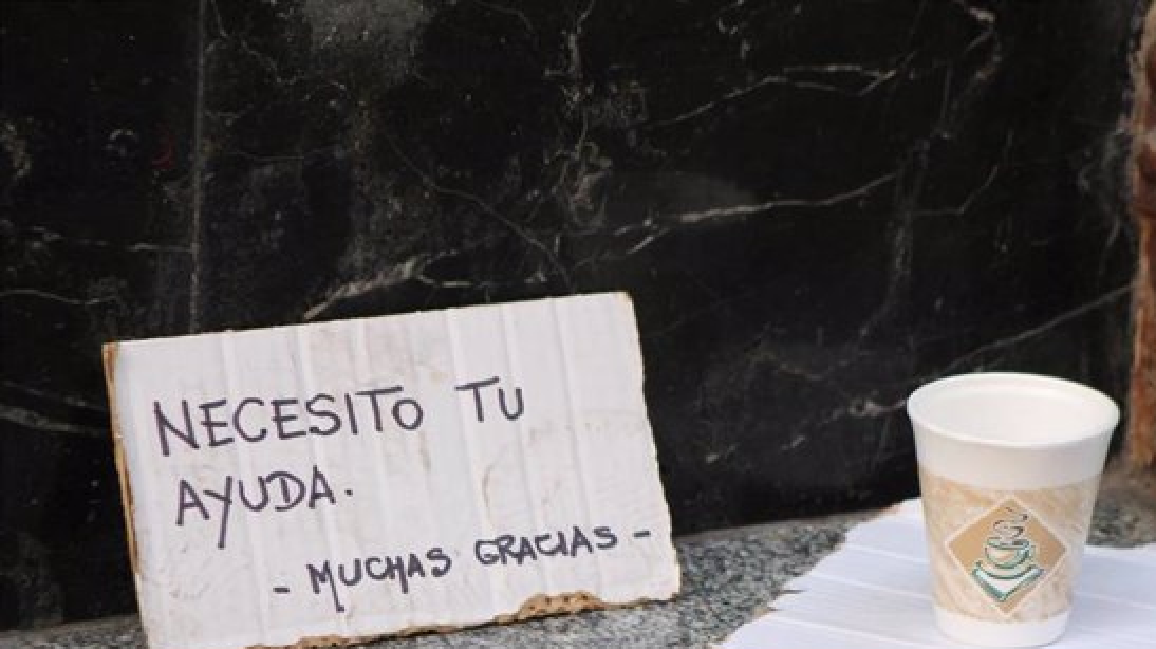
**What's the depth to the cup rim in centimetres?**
122 cm

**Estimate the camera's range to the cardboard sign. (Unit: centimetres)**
121 cm

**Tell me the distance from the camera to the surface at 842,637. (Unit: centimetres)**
121 cm

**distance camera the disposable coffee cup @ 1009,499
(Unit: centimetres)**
116 cm

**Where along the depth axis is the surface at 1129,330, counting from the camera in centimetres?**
135 cm

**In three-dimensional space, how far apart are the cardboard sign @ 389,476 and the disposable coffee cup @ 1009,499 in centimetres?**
24 cm

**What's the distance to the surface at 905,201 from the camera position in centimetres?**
129 cm

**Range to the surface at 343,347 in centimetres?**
120 cm

